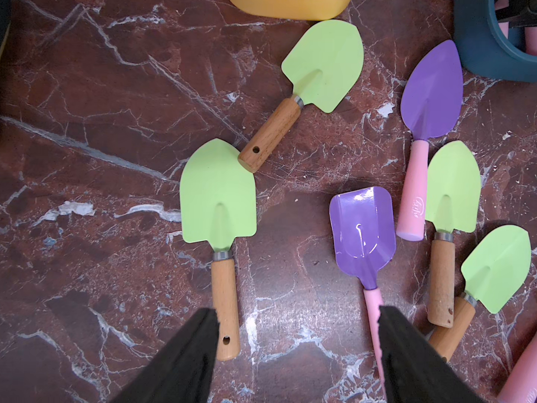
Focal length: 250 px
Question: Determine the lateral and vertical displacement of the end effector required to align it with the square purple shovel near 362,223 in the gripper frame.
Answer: Right by 69 millimeters and down by 70 millimeters

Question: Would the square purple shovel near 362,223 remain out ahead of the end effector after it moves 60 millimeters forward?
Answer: Yes

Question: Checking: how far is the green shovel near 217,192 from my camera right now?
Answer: 258 millimeters

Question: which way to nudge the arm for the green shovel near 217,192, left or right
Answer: Left

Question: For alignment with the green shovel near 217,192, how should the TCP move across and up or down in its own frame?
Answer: Left by 81 millimeters and down by 40 millimeters

